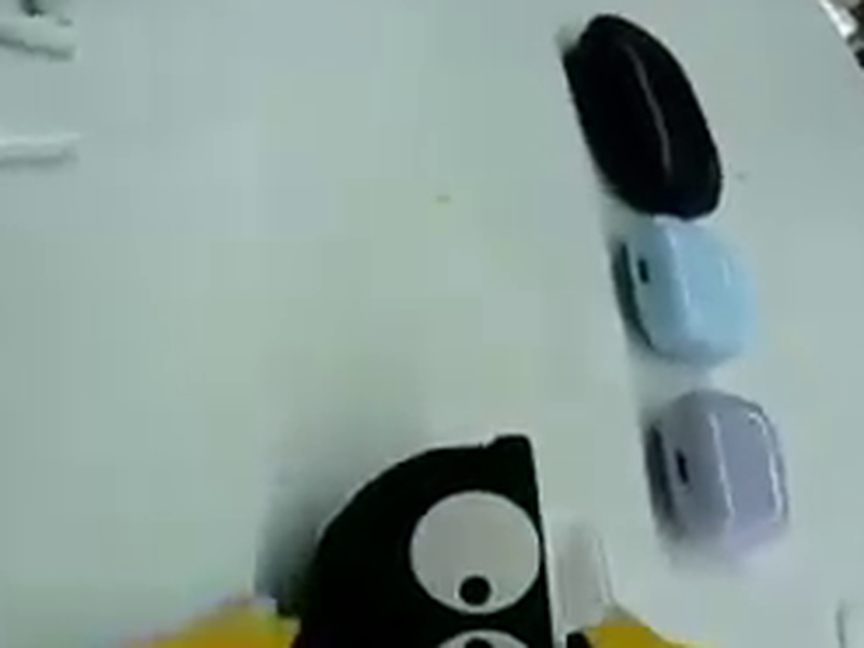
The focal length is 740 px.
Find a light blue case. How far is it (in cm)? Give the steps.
Pixel: (683, 295)
Opposite edges: (682, 222), (682, 366)
Apparent size = 366 - 222 = 144 px
Actual size: about 4.8 cm
Distance = focal length * actual size / apparent size = 740 * 4.8 / 144 = 24.7 cm
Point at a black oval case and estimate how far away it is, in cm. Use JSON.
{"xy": [641, 113], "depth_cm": 25.9}
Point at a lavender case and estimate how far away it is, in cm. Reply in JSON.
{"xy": [718, 464], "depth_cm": 19.7}
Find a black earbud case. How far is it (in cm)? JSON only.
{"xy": [466, 604], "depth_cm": 10.6}
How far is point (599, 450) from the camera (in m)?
0.198
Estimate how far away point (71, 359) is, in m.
0.120
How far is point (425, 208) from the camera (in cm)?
19.6
